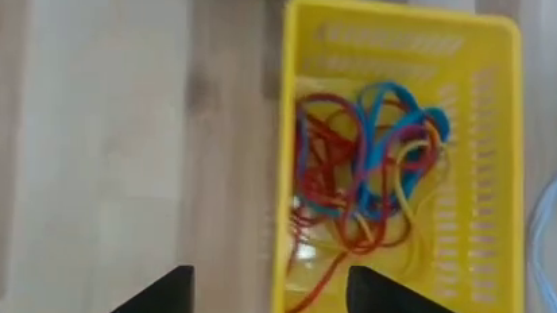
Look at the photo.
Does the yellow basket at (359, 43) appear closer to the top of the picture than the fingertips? Yes.
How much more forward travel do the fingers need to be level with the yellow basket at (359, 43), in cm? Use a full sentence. The fingertips would draw even with the yellow basket at (359, 43) after a forward move of 14.2 cm.
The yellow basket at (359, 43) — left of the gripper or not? no
